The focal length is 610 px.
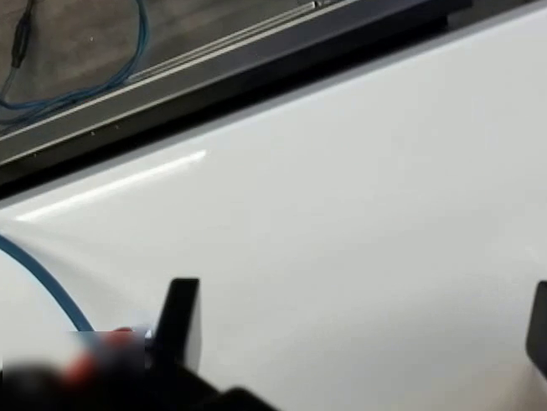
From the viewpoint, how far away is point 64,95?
1314 millimetres

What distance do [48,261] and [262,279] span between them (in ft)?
0.499

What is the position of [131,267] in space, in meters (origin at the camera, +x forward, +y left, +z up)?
(0.426, 0.100, -0.044)

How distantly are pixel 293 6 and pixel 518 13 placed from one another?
90.7cm

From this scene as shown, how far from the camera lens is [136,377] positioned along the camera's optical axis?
0.108m

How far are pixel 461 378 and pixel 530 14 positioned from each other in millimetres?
248

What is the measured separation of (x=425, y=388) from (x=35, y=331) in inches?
11.45

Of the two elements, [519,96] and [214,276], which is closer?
[519,96]

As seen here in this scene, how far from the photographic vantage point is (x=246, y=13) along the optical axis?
125.2 cm

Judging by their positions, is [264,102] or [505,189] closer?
[505,189]

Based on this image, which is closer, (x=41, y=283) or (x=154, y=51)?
(x=41, y=283)

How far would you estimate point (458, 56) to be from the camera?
1.263 ft

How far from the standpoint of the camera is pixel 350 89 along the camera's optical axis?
0.392 metres

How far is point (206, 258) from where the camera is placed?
42.4 cm

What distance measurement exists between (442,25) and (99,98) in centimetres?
25.0

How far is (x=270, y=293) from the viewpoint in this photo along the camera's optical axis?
1.411 feet

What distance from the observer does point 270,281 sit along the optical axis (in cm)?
42.7

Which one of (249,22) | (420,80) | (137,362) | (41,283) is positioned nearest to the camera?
(137,362)

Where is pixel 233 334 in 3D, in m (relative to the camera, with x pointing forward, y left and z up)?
(0.440, 0.029, -0.093)

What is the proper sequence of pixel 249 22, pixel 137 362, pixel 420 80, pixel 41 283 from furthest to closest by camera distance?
pixel 249 22 > pixel 41 283 > pixel 420 80 > pixel 137 362

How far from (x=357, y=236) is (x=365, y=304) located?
0.050 meters

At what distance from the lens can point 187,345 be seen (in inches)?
4.92

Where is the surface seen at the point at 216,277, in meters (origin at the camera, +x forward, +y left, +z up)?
(0.427, 0.040, -0.050)
